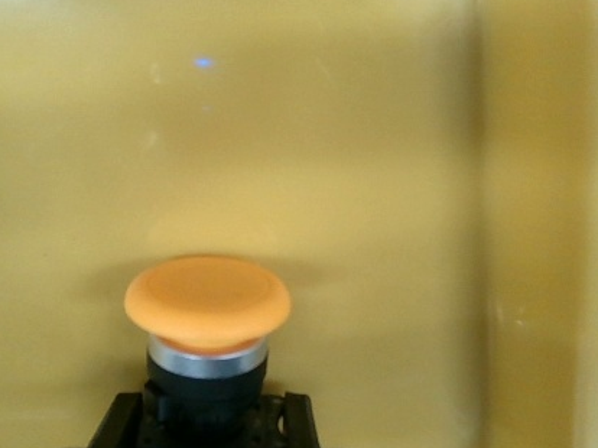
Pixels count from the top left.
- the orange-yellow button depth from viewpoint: 13.0 cm.
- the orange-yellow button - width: 3.9 cm.
